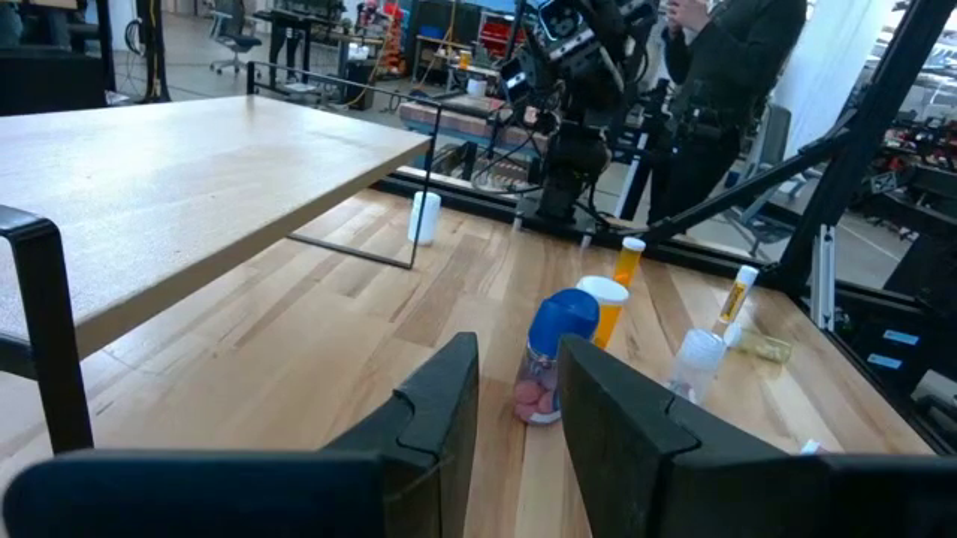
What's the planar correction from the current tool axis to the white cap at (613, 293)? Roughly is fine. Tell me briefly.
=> It's 11cm right and 11cm down in the gripper's frame.
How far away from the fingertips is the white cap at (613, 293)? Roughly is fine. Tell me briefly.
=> The white cap at (613, 293) lies roughly 34cm from the fingertips.
